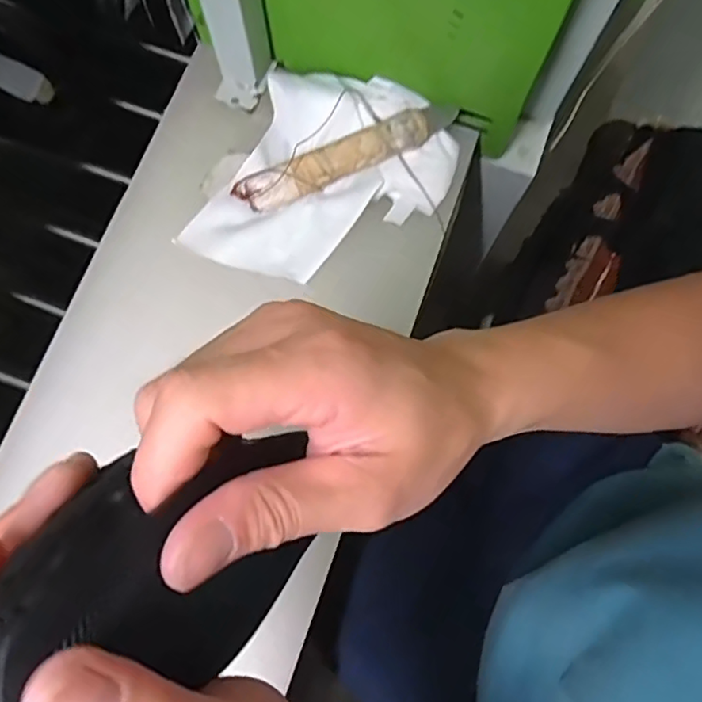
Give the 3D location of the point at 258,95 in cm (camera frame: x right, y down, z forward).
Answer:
(-7.2, -20.0, 47.1)

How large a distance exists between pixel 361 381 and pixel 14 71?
0.472 meters

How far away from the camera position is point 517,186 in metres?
0.512

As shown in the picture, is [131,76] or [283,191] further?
[131,76]

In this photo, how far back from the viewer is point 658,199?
65.7cm

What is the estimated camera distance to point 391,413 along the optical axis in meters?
0.193

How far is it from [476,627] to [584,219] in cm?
46.9

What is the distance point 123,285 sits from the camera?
0.488 meters

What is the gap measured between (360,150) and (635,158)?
1.436ft

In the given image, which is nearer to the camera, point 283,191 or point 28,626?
point 28,626

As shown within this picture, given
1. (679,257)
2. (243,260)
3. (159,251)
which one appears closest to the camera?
(243,260)

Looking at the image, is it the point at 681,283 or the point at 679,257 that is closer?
the point at 681,283

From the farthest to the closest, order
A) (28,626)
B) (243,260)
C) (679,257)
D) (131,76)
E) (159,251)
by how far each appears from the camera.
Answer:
(679,257)
(131,76)
(159,251)
(243,260)
(28,626)

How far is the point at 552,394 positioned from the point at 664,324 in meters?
0.090

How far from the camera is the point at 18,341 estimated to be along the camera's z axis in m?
0.761

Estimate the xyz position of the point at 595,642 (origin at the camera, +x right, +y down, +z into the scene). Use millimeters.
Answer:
(124, 148, 306)

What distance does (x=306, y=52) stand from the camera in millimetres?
468

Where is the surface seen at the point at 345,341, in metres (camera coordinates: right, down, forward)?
(-0.002, -0.003, 0.186)

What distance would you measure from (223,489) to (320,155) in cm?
32.2

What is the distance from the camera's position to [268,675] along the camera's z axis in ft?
1.204

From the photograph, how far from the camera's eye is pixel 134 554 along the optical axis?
0.176 meters

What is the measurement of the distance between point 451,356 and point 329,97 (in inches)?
11.07

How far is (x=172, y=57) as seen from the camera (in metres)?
0.544
